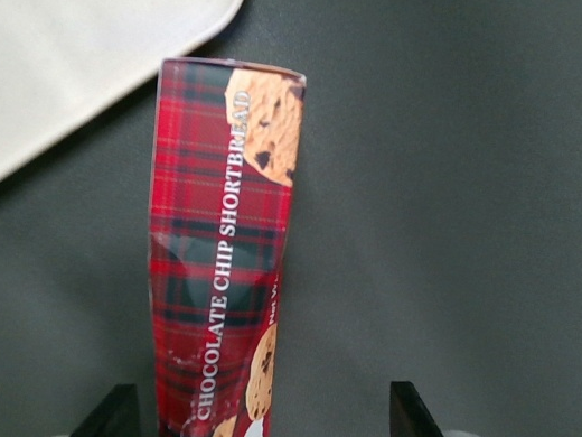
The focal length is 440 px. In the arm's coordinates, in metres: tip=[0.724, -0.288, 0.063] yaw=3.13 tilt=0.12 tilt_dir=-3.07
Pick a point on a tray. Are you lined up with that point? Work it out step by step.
Tray: at (54, 62)
Spot straight below the gripper: (260, 384)
Offset right in the picture: about -0.080 m
Offset up in the picture: about 0.126 m
Picture right, in the arm's axes = (cos(yaw), sin(yaw)) = (cos(3.13), sin(3.13)) = (-1.000, 0.012)
Picture up, in the arm's axes = (-sin(yaw), cos(yaw)) = (-0.012, -1.000)
Move = offset right * picture right + offset up * picture up = -0.080 * (-1.000, 0.012) + 0.126 * (-0.012, -1.000) = (0.078, -0.127) m
Goal = tip + move = (0.724, -0.288) + (0.078, -0.127) = (0.802, -0.415) m
Length of the move = sqrt(0.078^2 + (-0.127)^2) = 0.149 m
Lined up (within 0.02 m)? 0.149 >= 0.02, so no
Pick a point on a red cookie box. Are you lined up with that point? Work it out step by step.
Red cookie box: at (224, 272)
Spot straight below the gripper: (260, 384)
Offset right in the picture: about -0.011 m
Offset up in the picture: about 0.051 m
Picture right, in the arm's axes = (cos(yaw), sin(yaw)) = (cos(3.13), sin(3.13)) = (-1.000, 0.012)
Picture up, in the arm's axes = (-sin(yaw), cos(yaw)) = (-0.012, -1.000)
Move = offset right * picture right + offset up * picture up = -0.011 * (-1.000, 0.012) + 0.051 * (-0.012, -1.000) = (0.010, -0.051) m
Goal = tip + move = (0.724, -0.288) + (0.010, -0.051) = (0.734, -0.339) m
Length of the move = sqrt(0.010^2 + (-0.051)^2) = 0.052 m
Lined up (within 0.02 m)? 0.052 >= 0.02, so no
